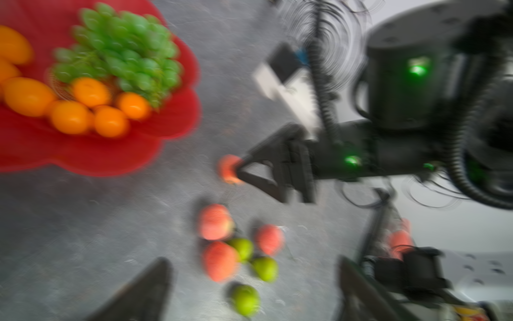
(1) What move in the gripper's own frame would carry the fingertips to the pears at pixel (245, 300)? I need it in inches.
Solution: 0.4in left; 6.2in down; 2.7in forward.
